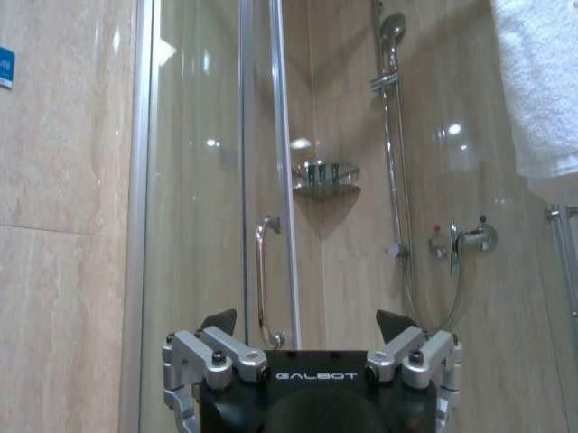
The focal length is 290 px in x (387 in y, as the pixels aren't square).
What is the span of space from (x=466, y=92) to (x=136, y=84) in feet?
3.17

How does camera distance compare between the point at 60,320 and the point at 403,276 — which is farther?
the point at 403,276

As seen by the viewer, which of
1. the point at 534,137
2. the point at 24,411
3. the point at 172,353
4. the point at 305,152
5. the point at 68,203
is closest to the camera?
the point at 172,353

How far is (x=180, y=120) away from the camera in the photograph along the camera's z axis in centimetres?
73.2

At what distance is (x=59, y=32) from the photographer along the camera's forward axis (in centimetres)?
62.5

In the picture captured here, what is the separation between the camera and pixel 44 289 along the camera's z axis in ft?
1.80

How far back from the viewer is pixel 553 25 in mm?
354

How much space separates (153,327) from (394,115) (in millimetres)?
936

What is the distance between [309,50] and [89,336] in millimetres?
1146

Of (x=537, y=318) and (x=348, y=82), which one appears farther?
(x=348, y=82)

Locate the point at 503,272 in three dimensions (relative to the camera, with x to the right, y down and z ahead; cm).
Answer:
(59.5, 11.4, 84.1)

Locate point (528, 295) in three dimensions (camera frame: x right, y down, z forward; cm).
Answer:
(63.2, 15.3, 79.7)

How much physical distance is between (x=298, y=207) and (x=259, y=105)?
2.224 feet

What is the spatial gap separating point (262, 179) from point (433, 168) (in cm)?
74.6

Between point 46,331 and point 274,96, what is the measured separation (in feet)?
1.72

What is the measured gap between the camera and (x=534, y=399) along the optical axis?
0.77 meters

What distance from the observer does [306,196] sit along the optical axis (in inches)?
47.68

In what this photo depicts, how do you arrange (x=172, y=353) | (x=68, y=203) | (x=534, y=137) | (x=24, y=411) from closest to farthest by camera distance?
1. (x=172, y=353)
2. (x=534, y=137)
3. (x=24, y=411)
4. (x=68, y=203)

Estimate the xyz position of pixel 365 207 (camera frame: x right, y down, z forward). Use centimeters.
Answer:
(27.7, -3.7, 114.6)

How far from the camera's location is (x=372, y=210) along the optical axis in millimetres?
1124

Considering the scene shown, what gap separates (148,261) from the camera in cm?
65.0

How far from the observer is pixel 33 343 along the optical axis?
527 millimetres

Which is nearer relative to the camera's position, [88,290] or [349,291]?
[88,290]
